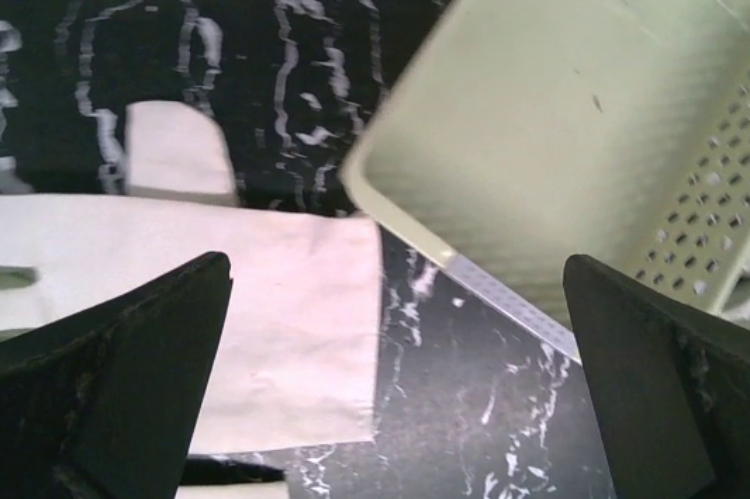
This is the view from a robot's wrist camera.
**From the fingertips, how far forward (along the gripper axis) is the fabric at (291, 381)? Roughly is fine.**
about 0.03 meters

**How far left or right should I steer the arm to line up with the fabric at (291, 381)? Roughly is fine.**
left by 0.06 meters

**How far are the fingers' ends from the basket at (617, 99)? Roughly is fine.**
about 0.28 meters

